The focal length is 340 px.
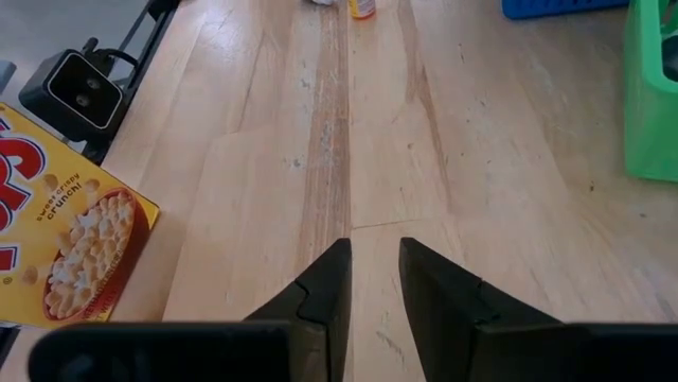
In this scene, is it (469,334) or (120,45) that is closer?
(469,334)

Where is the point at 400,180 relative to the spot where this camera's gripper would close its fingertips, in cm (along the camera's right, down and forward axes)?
(1.9, -2.5, 5.8)

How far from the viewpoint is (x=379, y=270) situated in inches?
5.77

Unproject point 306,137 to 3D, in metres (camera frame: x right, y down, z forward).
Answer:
(-0.020, -0.034, 0.202)

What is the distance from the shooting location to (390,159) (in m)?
0.18

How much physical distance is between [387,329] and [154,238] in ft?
0.46

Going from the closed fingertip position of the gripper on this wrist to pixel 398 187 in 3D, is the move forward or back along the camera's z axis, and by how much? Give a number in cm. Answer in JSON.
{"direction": "forward", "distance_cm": 5.7}

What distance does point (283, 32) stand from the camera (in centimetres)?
27.3

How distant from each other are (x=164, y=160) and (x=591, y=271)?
0.24 metres

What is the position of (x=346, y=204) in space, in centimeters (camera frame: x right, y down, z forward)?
(0.3, 0.4, 16.9)

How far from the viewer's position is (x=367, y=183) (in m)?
0.17

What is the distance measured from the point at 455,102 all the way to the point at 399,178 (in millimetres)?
56

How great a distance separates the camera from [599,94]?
0.16 m

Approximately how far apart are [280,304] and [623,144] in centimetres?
16.2

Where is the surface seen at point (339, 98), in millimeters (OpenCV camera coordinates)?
(-1, -60, 213)

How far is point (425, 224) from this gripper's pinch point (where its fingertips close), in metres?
0.05

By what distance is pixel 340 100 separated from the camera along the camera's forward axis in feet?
0.69

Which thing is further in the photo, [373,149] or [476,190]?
[373,149]

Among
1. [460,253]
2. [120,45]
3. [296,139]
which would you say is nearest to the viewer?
[460,253]

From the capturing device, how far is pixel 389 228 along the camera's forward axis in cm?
15.6

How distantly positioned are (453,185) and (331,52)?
0.14 meters

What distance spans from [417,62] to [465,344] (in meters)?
0.19

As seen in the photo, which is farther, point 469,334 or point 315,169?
point 315,169

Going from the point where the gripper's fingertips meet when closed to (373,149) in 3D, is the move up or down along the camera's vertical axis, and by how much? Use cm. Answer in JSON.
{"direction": "up", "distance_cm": 4.3}

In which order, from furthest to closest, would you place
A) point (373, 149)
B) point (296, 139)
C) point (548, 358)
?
1. point (296, 139)
2. point (373, 149)
3. point (548, 358)

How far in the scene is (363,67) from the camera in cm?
22.2

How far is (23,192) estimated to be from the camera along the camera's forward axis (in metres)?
0.14
